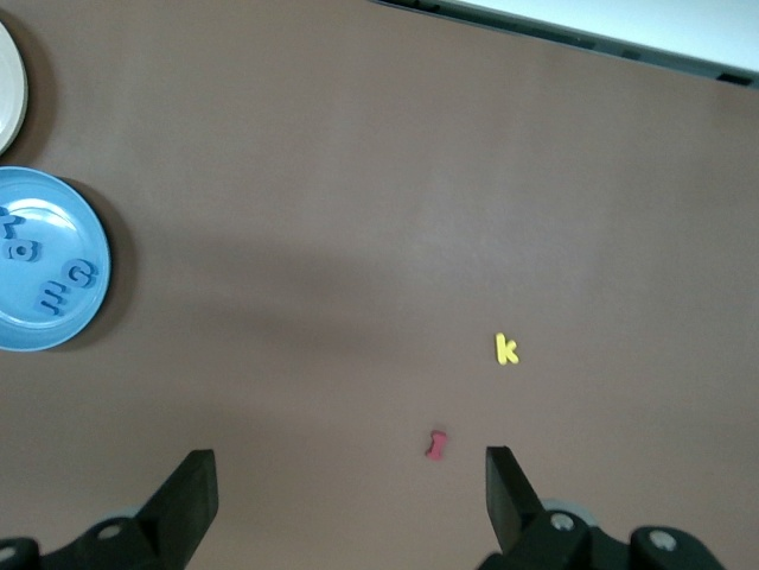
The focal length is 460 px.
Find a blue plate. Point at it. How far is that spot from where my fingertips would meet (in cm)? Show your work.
Where the fingertips would meet: at (351, 454), depth ≈ 16.4 cm
Blue plate: at (53, 244), depth ≈ 50.6 cm
Ahead = object depth − fingertip depth = 50.6 − 16.4 = 34.2 cm
Right of the fingertips ≈ -35.4 cm
Down from the fingertips ≈ -10.8 cm
Total distance = √(ahead² + right² + down²) = √(34.2² + (-35.4)² + (-10.8)²) = 50.4 cm
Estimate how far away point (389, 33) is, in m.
0.490
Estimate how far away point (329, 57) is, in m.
0.492
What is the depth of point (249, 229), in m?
0.508
